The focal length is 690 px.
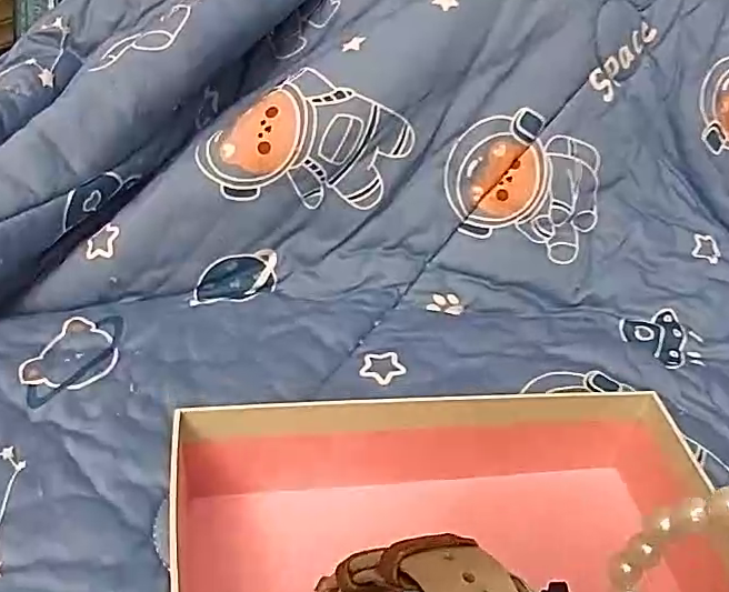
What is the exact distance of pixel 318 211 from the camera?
38.3 cm

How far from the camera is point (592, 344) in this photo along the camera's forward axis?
379 millimetres

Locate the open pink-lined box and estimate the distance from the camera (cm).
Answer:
(398, 481), 27.8 cm

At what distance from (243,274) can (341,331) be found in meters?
0.068

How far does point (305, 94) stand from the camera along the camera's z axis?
35.9cm

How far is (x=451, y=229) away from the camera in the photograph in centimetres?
40.1

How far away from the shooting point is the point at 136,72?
0.340 meters

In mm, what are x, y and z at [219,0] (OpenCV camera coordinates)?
(-90, -173, 366)

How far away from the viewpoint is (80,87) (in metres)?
0.333

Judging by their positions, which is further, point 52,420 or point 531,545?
point 52,420

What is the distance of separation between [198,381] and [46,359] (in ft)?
0.264

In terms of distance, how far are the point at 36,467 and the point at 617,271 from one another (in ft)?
1.154

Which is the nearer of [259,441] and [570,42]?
[259,441]

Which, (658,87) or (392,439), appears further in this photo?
(658,87)

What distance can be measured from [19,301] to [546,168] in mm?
311

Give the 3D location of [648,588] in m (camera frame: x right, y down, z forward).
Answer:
(0.115, 0.119, 0.243)

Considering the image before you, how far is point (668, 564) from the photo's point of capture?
25.2 cm

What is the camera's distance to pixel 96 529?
9.52 inches
